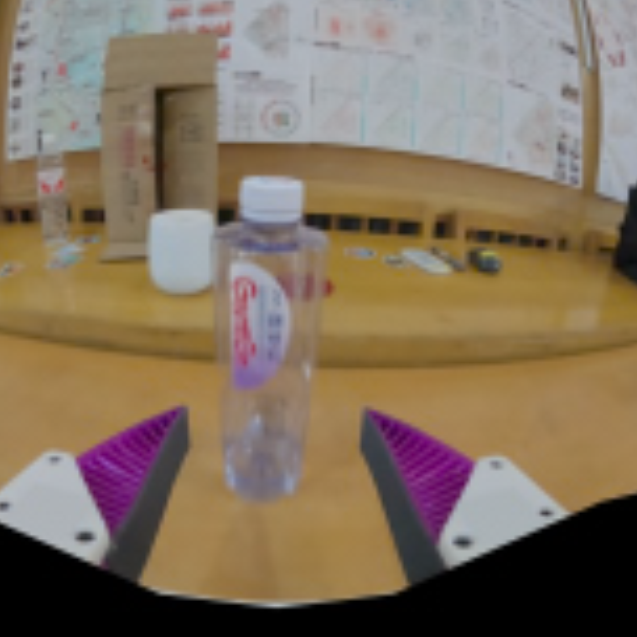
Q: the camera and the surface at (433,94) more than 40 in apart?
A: No.
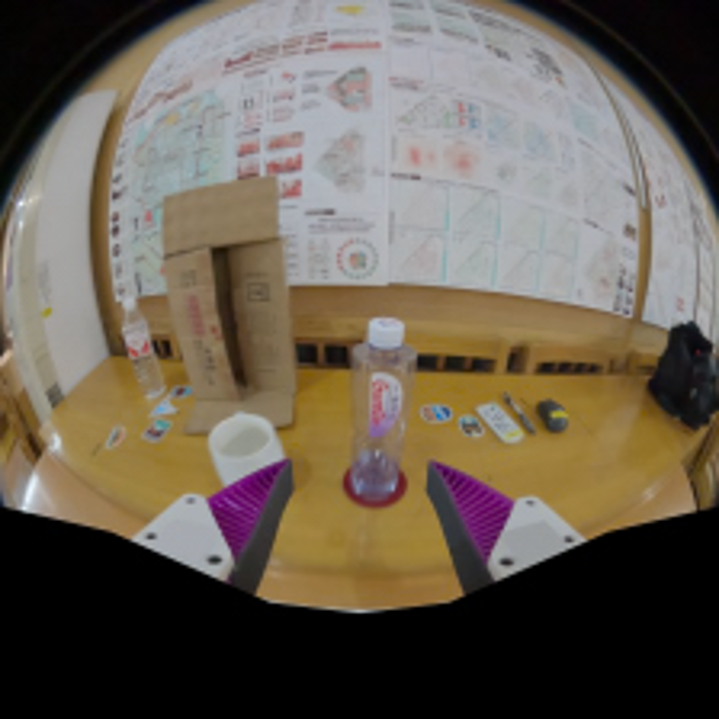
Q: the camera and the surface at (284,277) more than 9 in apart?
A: Yes.
